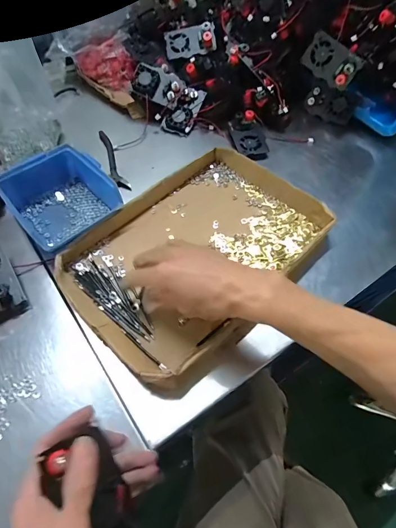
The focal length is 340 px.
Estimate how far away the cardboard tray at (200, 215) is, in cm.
46.3
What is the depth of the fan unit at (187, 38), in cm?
62.9
